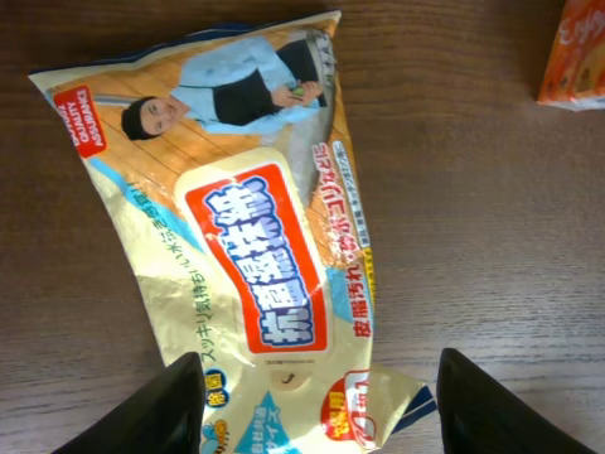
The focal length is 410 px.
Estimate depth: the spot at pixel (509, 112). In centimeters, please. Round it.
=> Approximately 21 cm
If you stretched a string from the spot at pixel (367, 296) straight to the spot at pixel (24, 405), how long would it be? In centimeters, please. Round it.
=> Approximately 20 cm
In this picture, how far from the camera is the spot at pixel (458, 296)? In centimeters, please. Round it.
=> Approximately 23 cm
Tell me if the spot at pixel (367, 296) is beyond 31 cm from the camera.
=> No
